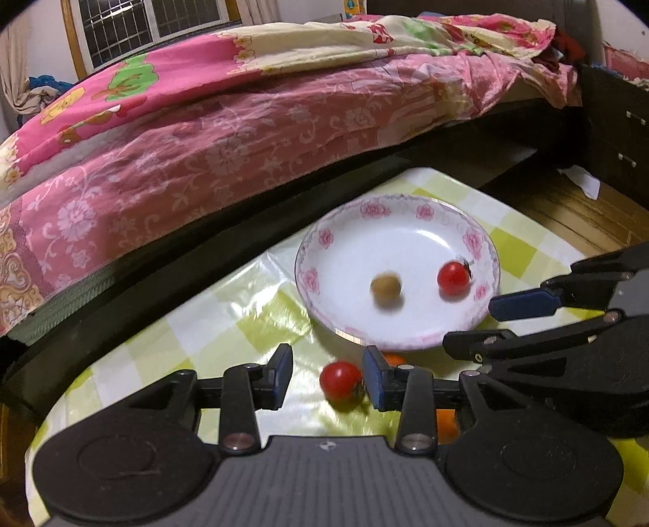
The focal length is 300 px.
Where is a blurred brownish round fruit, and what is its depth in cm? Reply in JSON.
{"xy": [385, 287], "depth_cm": 25.5}
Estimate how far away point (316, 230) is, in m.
0.301
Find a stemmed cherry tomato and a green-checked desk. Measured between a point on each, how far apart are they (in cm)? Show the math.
Stemmed cherry tomato: at (454, 278), depth ~ 24.1 cm
Green-checked desk: at (227, 324), depth ~ 27.4 cm
Gap in the image plane ~ 20.7 cm
Depth gap = 27.4 - 24.1 = 3.3 cm
Distance = sqrt(gap in the image plane**2 + depth gap**2) = sqrt(20.7**2 + 3.3**2) = 21.0 cm
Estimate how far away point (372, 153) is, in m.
0.363
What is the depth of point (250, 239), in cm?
31.6
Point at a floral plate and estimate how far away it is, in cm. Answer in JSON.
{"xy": [310, 280], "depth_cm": 27.0}
